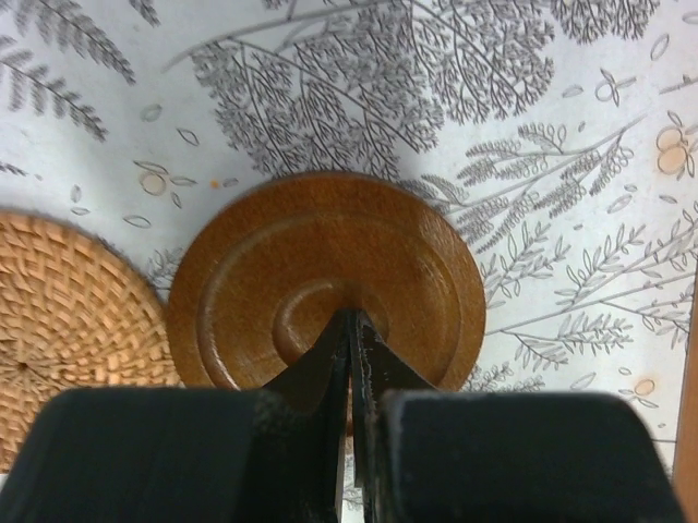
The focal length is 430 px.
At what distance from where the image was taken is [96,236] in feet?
0.458

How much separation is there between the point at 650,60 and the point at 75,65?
0.574ft

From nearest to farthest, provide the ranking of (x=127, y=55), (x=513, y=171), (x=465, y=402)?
(x=465, y=402) < (x=127, y=55) < (x=513, y=171)

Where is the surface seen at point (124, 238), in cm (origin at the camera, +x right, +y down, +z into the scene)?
(-7.6, -0.9, 14.1)

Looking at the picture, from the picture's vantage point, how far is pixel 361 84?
0.130m

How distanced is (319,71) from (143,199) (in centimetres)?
6.9

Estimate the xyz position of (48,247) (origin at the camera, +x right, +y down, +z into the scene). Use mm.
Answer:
(-97, -6, 134)

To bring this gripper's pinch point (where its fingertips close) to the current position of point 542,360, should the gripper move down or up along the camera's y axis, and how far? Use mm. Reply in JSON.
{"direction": "down", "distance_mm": 19}

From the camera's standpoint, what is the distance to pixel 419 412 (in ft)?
0.107

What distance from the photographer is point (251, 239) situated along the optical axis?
0.138m

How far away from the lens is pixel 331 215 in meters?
0.138

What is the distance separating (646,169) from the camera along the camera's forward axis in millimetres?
147

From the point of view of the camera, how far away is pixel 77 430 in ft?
0.105

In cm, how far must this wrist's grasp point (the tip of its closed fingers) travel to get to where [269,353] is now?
3.1

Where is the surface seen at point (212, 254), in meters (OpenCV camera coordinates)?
(-0.046, -0.004, 0.139)

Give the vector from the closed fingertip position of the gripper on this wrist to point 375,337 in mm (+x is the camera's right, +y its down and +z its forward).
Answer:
(7, 0, -36)

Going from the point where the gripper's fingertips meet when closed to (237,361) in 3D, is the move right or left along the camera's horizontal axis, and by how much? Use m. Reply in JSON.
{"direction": "left", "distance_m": 0.040}

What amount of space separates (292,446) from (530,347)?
150 mm

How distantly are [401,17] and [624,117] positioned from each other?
8.1 centimetres

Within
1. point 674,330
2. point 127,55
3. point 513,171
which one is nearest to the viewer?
point 127,55

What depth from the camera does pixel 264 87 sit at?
12.8 cm

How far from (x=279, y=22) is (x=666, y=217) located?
14.9 centimetres

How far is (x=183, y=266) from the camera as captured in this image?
0.141 meters

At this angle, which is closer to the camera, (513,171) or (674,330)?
(513,171)

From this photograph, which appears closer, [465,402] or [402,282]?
[465,402]

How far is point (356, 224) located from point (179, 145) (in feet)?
0.198
